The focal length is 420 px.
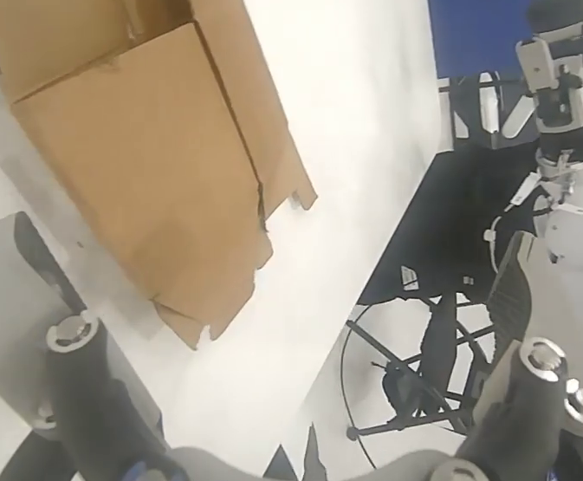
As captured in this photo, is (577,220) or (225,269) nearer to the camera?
(225,269)

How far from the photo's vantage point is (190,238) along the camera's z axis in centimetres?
17.6

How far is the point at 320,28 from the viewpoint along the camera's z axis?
0.31 meters

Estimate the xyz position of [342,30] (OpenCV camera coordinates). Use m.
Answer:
(0.043, -0.176, 0.337)

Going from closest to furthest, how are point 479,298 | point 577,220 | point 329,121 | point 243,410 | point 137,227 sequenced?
point 137,227 → point 243,410 → point 329,121 → point 577,220 → point 479,298

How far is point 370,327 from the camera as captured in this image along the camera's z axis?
2.13 m

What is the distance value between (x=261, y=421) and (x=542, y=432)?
0.22 m

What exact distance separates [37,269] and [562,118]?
43.4cm

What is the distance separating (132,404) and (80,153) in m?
0.09

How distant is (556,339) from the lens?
8.9cm

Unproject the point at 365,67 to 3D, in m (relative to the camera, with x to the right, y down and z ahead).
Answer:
(0.070, -0.163, 0.379)

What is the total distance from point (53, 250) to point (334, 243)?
0.734 ft

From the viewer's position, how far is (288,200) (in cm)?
28.2

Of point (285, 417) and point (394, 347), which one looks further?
point (394, 347)

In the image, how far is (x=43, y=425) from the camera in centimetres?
7.7

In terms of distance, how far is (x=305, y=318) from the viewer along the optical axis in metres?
0.31

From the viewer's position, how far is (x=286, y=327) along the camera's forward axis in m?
0.28
